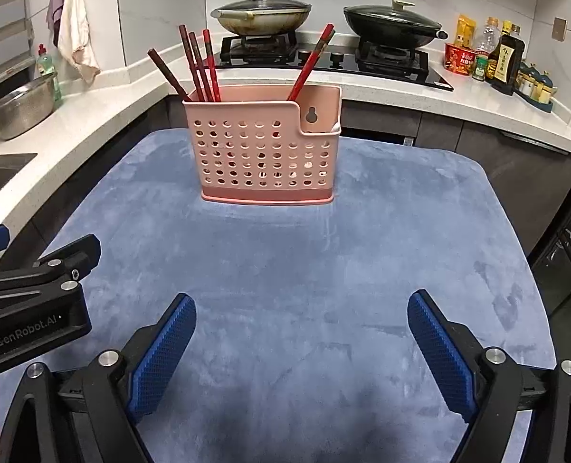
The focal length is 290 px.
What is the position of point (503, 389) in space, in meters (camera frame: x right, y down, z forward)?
(0.055, 0.042, 0.052)

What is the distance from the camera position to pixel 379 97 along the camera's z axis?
2.037 ft

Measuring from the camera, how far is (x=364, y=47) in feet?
2.720

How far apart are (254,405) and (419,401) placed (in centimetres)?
14.5

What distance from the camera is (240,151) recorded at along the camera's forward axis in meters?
0.343

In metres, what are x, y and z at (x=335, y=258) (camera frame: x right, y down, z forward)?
(0.057, 0.031, 0.332)

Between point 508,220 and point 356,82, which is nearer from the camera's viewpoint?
point 508,220

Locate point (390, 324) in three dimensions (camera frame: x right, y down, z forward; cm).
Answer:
(10.4, 9.4, 27.1)

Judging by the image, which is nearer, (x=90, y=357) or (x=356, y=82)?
(x=90, y=357)

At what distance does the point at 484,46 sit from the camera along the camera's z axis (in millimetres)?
801

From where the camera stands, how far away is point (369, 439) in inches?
7.66

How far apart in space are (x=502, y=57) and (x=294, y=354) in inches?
43.65

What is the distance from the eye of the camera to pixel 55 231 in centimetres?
43.0

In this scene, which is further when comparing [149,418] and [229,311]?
[229,311]

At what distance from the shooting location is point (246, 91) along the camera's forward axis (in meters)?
0.344

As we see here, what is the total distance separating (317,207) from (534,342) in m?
0.335

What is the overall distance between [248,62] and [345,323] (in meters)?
0.769

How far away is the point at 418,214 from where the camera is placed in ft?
1.247

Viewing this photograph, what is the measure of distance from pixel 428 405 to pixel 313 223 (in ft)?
0.824

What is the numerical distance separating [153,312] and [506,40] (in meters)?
1.206

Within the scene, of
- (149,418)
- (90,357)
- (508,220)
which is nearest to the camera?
(149,418)

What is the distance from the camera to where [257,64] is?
0.740m

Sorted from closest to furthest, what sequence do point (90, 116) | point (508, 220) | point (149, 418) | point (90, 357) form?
point (149, 418) → point (90, 357) → point (508, 220) → point (90, 116)
